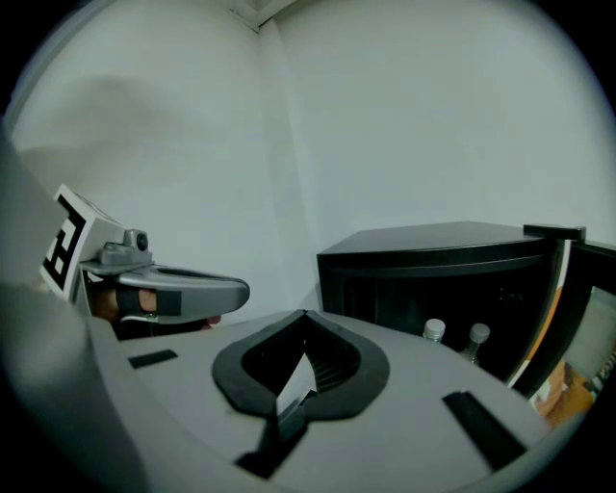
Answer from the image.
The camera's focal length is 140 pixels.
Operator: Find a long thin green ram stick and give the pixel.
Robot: I can't spot any long thin green ram stick.
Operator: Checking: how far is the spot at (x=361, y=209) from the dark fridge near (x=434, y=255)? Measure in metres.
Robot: The distance is about 0.384 m.
